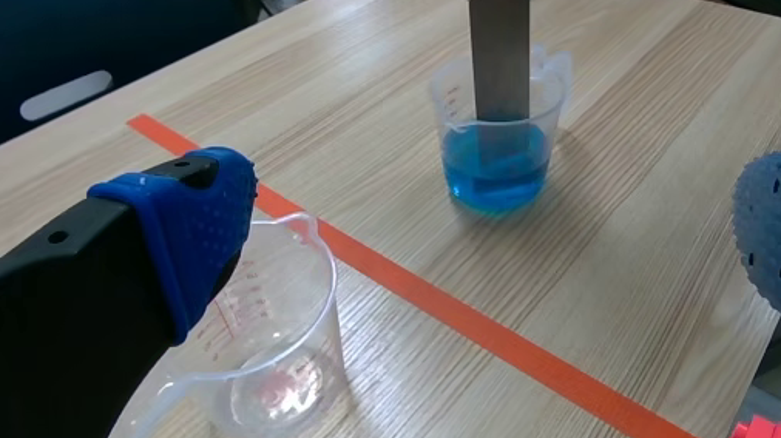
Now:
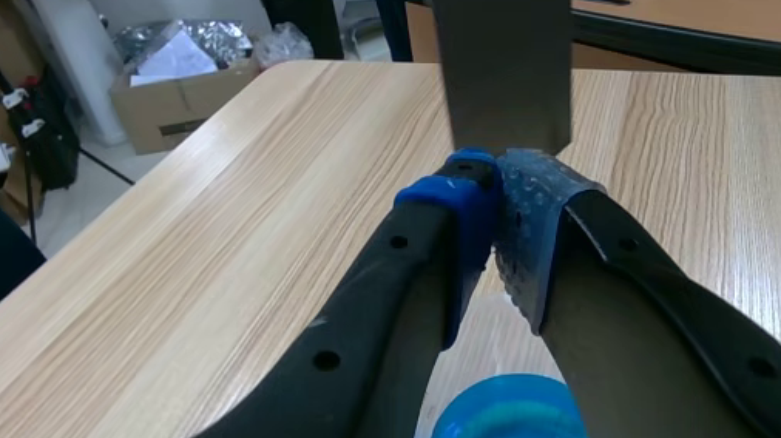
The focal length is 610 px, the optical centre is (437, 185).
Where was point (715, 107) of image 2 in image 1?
[750, 35]
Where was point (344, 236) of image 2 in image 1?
[442, 51]
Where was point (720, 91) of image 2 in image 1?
[762, 27]
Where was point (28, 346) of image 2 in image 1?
[235, 63]
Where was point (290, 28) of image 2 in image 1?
out of view
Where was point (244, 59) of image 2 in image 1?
out of view
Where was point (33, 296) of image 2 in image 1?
[240, 41]
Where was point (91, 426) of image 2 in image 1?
[264, 104]
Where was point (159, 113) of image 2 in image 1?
out of view
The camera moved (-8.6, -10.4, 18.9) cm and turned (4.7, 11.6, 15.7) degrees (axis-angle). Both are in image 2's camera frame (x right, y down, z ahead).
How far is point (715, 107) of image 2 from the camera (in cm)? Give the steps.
Same point in image 1: (750, 35)
Lens distortion: small
With the camera's turn undone = (750, 35) rotated by (-4.7, -11.6, -15.7) degrees = (564, 39)
Disparity in x = 564 - 715 = -151 px
Pixels from centre = 564 - 437 = 127 px
Depth = (focal length * move right - pixels from centre * move ahead) / disparity = (610 * (-8.6) - 127 * 18.9) / (-151) = (-5246 - 2400.3) / (-151) = -7646.3 / (-151) = 50.6 cm
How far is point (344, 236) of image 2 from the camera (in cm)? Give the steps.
Same point in image 1: (442, 51)
Lens distortion: small
With the camera's turn undone = (442, 51) rotated by (-4.7, -11.6, -15.7) degrees = (289, 120)
Disparity in y = 120 - 236 = -116 px
Pixels from centre = 120 - 185 = -65 px
Depth = (focal length * move down - pixels from centre * move ahead) / disparity = (610 * (-10.4) - (-65) * 18.9) / (-116) = (-6344 - (-1228.5)) / (-116) = -5115.5 / (-116) = 44.1 cm
